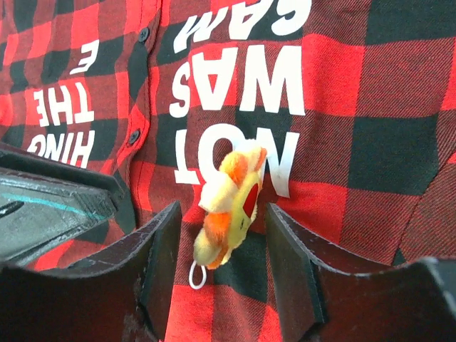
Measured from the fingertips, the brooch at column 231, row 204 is 2.4 centimetres away.
